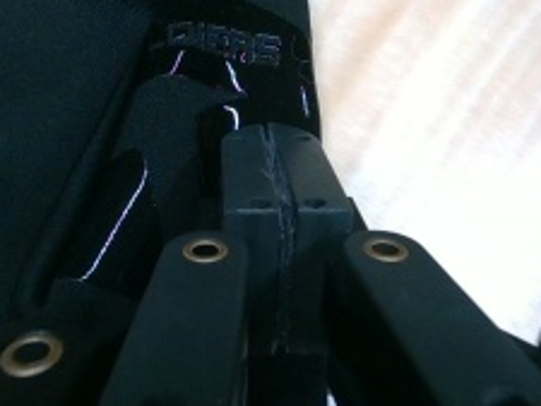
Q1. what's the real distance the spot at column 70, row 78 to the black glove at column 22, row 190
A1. roughly 24 mm

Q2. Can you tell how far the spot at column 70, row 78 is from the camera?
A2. roughly 100 mm

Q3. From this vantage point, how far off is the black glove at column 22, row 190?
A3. roughly 95 mm

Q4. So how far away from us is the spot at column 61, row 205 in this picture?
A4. roughly 97 mm

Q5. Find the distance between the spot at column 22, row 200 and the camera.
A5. roughly 95 mm

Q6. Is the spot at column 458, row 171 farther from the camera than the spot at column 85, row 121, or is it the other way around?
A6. the spot at column 458, row 171

